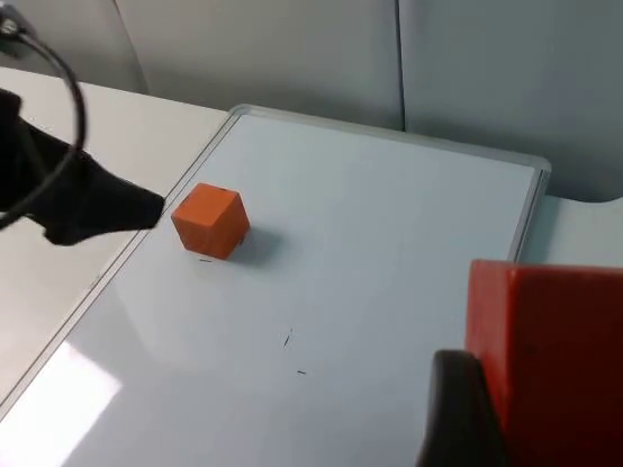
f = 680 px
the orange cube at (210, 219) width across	0.070 meters.
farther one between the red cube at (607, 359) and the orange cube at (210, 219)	The orange cube.
